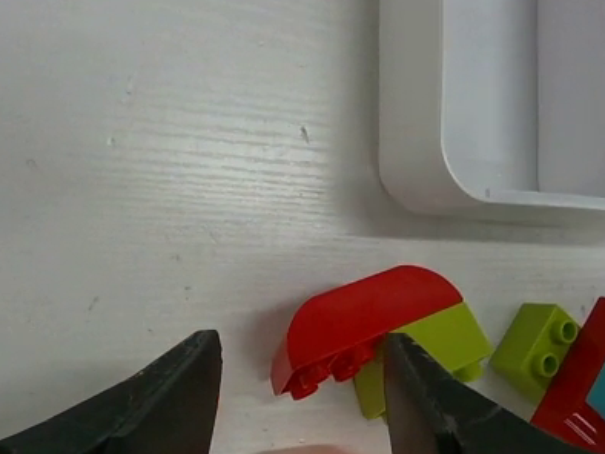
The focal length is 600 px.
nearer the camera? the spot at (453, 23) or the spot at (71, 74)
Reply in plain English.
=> Going with the spot at (71, 74).
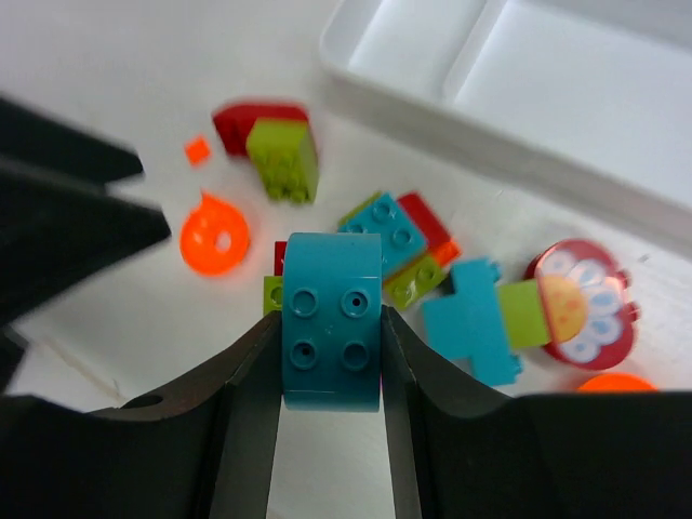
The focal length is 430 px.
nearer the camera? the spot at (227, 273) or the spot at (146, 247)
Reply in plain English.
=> Going with the spot at (146, 247).
